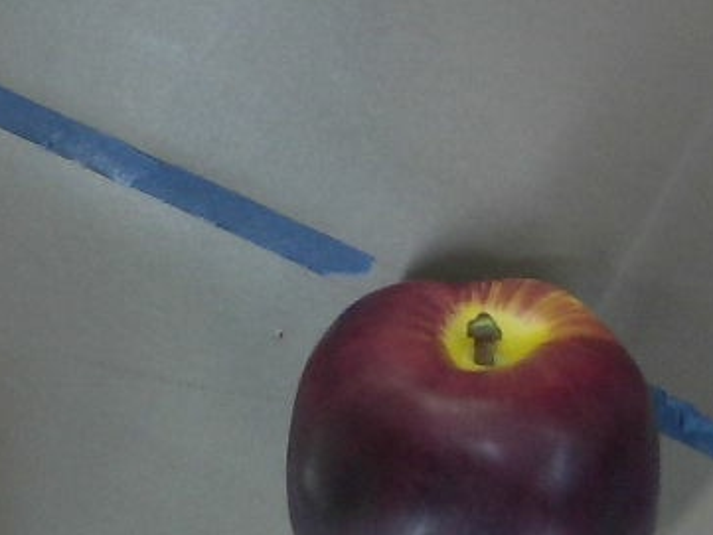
the spot at x=502, y=36 depth (from camera) (millimeters): 193
depth of the spot at x=125, y=295 (millimeters): 232
closest between the spot at x=297, y=38 and the spot at x=119, y=417: spot at x=297, y=38
Distance (the spot at x=303, y=8, the spot at x=502, y=36) (millimeters): 44
distance from the spot at x=638, y=411 to the spot at x=119, y=417 (millimeters): 137
the spot at x=638, y=411 camera depth (millimeters): 172
depth to the spot at x=303, y=8 (millimeters): 200
